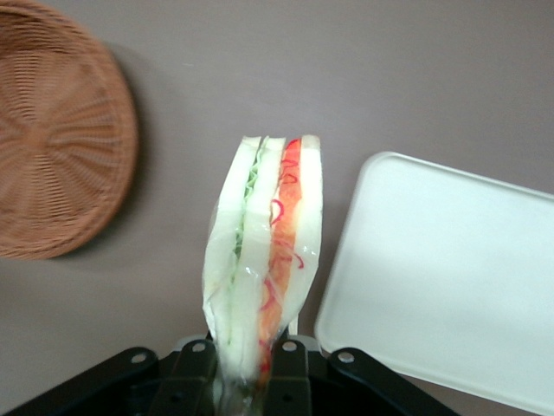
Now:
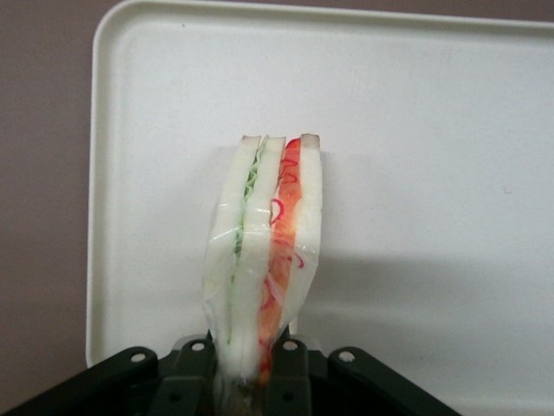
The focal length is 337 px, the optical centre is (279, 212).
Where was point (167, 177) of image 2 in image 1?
[379, 242]
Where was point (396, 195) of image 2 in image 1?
[499, 279]
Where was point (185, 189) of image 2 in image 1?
[387, 251]
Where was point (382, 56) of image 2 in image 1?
[512, 205]
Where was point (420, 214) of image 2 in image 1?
[509, 292]
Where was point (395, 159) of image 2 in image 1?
[503, 261]
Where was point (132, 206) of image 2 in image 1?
[356, 253]
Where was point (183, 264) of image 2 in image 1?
[375, 289]
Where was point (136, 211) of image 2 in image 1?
[357, 256]
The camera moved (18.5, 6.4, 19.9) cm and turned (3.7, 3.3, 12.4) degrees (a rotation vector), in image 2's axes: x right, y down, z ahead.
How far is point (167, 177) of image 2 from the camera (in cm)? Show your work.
In image 1: (379, 242)
Lens distortion: small
With the camera's turn undone = (379, 242) rotated by (-3.7, -3.3, -12.4) degrees = (365, 243)
Disparity in x = 365 - 167 = 198 px
Pixels from centre = 365 - 279 = 86 px
Depth = (focal length * move right - pixels from centre * move ahead) / disparity = (337 * 18.5 - 86 * 19.9) / 198 = (6234.5 - 1711.4) / 198 = 4523.1 / 198 = 22.8 cm
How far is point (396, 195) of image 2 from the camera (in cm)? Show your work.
In image 1: (499, 279)
Lens distortion: small
With the camera's turn undone = (499, 279) rotated by (-3.7, -3.3, -12.4) degrees = (486, 253)
Disparity in x = 486 - 396 = 90 px
Pixels from centre = 486 - 279 = 207 px
Depth = (focal length * move right - pixels from centre * move ahead) / disparity = (337 * 18.5 - 207 * 19.9) / 90 = (6234.5 - 4119.3) / 90 = 2115.2 / 90 = 23.5 cm
